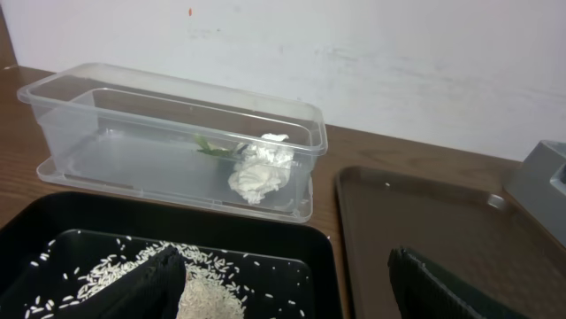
distance from fingertips to the brown serving tray at 455,221 = 40.1 cm
jaw tips to the black tray at 289,247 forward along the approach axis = 15.4 cm
